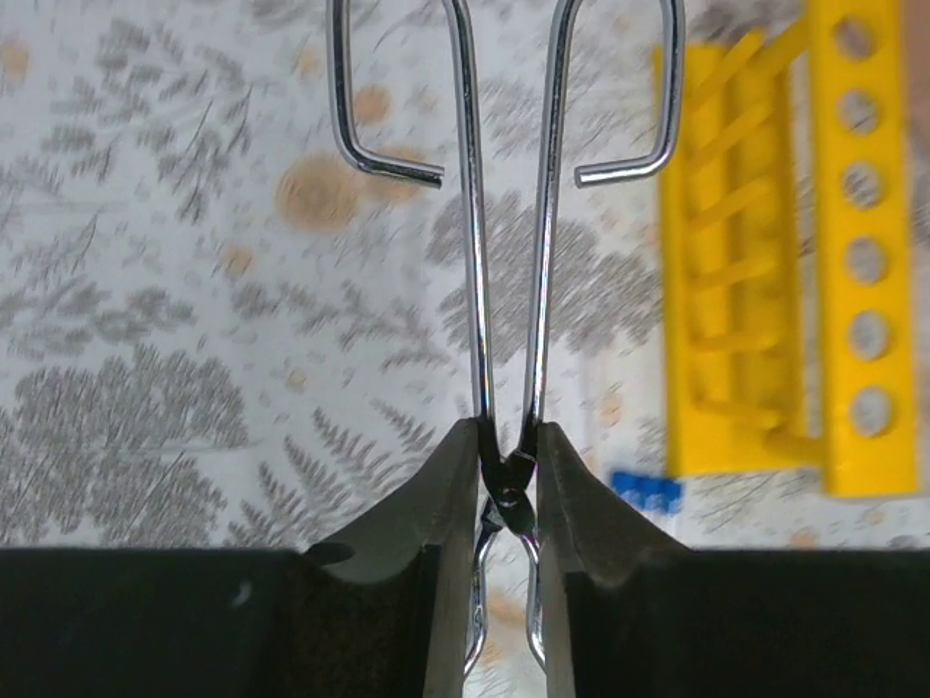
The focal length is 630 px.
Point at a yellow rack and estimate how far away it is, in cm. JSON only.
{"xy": [736, 396], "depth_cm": 33.1}
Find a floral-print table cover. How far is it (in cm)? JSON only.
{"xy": [183, 356], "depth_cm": 30.6}
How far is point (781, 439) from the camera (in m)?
0.323
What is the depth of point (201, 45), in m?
0.312
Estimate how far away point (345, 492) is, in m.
0.315
